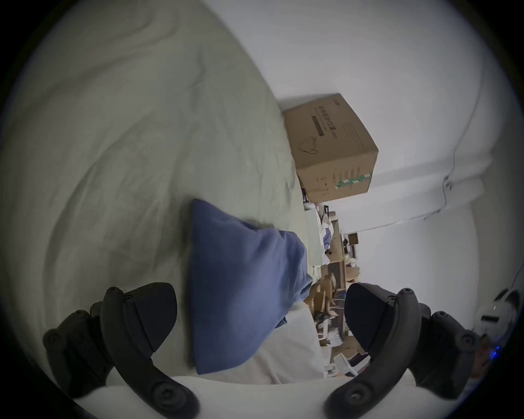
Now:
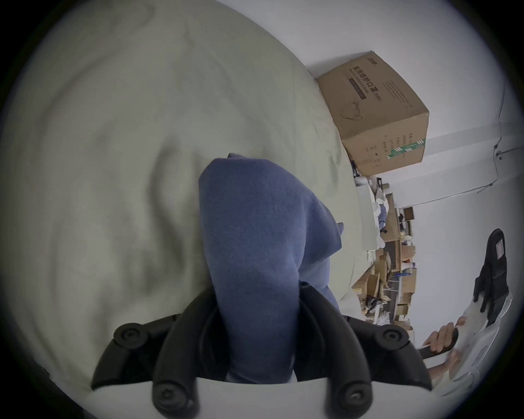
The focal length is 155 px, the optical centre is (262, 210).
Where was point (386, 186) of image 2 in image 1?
[332, 213]
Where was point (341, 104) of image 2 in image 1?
[300, 137]
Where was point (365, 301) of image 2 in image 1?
[313, 315]
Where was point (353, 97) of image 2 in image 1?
[312, 133]
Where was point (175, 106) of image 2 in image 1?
[190, 121]
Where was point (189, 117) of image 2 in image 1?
[199, 134]
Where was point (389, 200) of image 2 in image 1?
[335, 225]
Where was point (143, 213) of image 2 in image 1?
[166, 200]
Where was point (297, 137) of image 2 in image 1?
[263, 164]
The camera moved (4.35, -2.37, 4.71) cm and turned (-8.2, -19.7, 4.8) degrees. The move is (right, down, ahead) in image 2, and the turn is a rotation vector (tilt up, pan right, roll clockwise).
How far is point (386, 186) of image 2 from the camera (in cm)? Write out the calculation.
Same point in image 1: (332, 213)
Lens distortion: too large to triangulate
Depth by eye ≈ 206.8 cm
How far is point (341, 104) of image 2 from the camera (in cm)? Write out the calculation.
Same point in image 1: (300, 137)
Lens distortion: too large to triangulate
Depth by eye ≈ 65.1 cm
